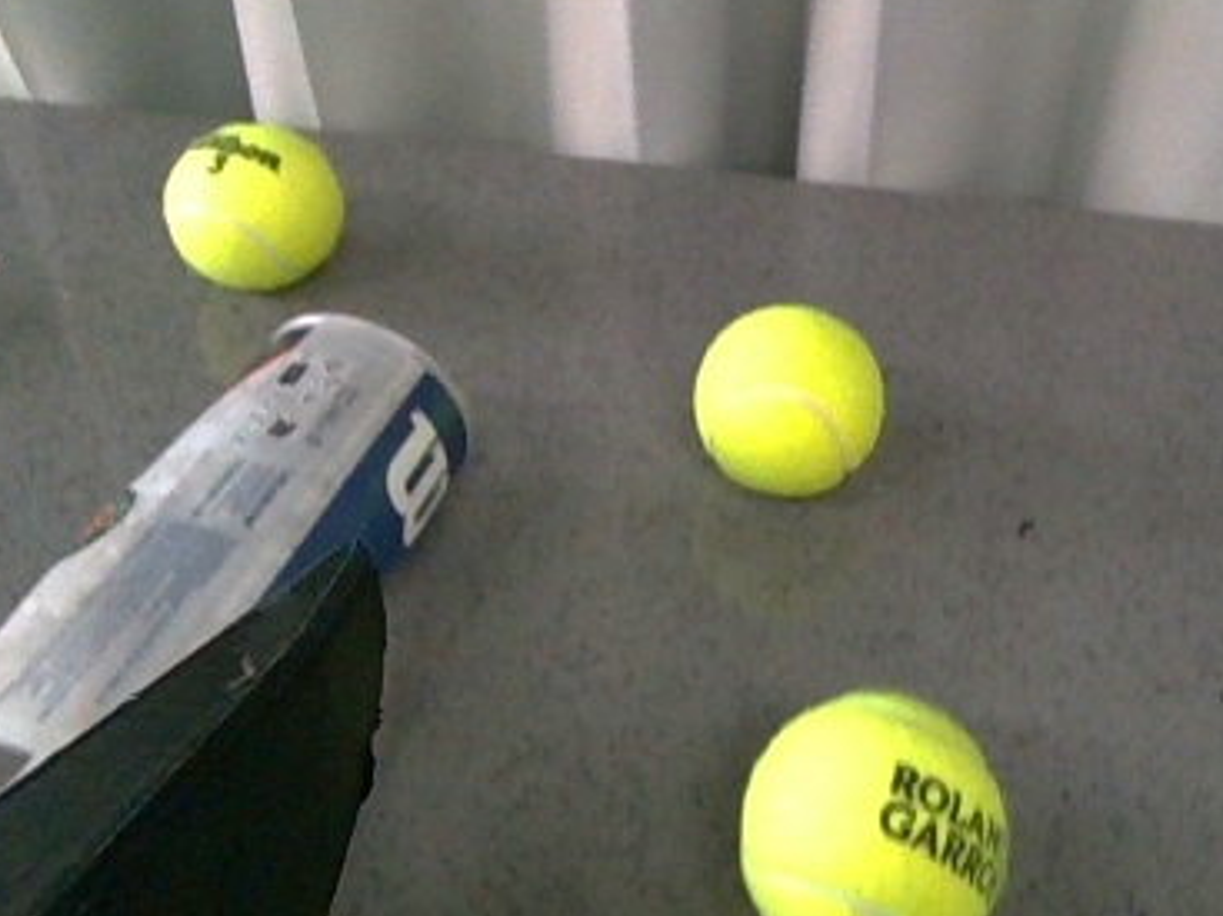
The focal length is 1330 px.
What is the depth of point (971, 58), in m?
0.64
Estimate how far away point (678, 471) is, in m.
0.49
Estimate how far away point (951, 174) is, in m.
0.68
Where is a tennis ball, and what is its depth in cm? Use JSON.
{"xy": [871, 801], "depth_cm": 30.6}
